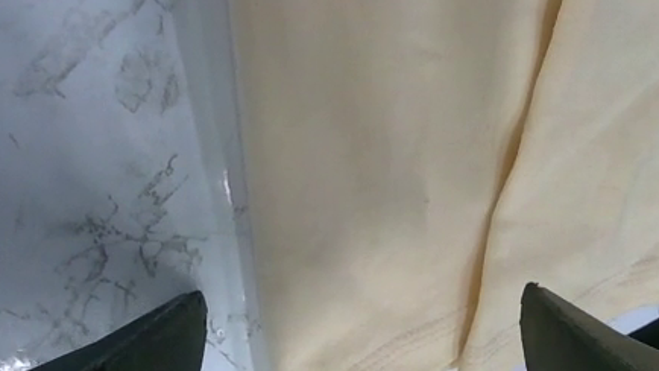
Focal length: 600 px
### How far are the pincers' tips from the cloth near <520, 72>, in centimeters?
8.0

